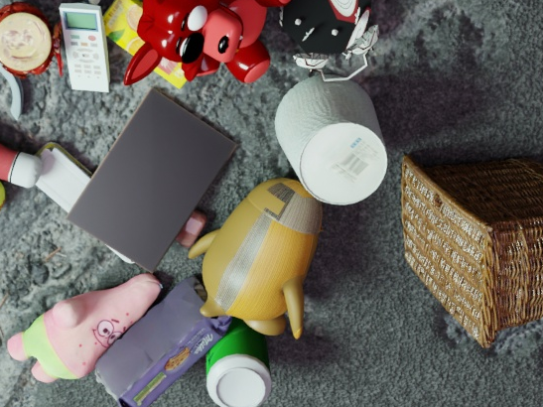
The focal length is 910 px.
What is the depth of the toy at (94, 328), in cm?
129.9
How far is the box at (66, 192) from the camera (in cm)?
125.9
